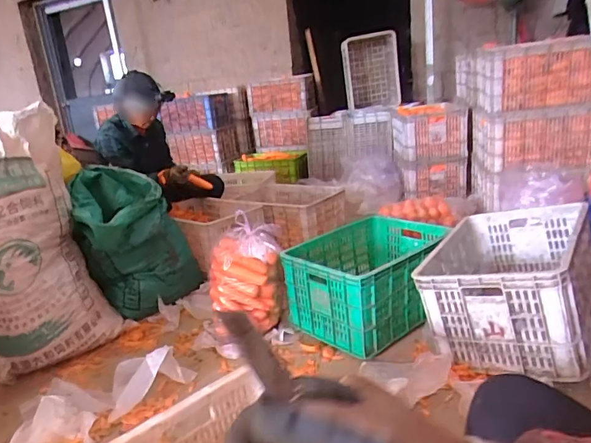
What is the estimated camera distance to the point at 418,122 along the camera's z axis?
7.855ft

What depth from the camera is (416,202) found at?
6.440 feet

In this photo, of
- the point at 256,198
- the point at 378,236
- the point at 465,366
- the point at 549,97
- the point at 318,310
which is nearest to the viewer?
the point at 465,366

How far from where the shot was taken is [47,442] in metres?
1.041

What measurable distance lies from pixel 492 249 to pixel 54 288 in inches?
55.87

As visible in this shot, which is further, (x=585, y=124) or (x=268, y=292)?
(x=585, y=124)

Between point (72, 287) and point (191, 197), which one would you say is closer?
point (72, 287)

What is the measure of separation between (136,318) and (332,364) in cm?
75.9

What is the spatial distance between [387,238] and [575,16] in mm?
1599

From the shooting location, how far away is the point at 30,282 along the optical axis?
1312mm

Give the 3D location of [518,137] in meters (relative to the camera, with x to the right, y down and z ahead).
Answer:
(0.932, -0.351, 1.950)

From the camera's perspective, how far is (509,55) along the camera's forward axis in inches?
74.30

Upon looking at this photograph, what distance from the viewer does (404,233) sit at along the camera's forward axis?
163.8 centimetres

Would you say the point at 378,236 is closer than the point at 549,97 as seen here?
Yes

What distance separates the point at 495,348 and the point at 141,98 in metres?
1.647

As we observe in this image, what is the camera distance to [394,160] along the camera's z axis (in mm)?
2825

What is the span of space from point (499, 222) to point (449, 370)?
1.851 feet

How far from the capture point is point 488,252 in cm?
153.3

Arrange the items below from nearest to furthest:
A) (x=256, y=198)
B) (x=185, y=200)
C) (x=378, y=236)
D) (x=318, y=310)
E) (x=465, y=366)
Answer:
(x=465, y=366) → (x=318, y=310) → (x=378, y=236) → (x=185, y=200) → (x=256, y=198)

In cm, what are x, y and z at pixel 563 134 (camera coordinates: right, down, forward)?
(109.6, -35.6, 191.8)

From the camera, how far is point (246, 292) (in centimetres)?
137.1

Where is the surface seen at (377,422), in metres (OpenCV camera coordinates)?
(0.043, 0.106, 0.239)

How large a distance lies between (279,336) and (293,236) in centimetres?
82.0
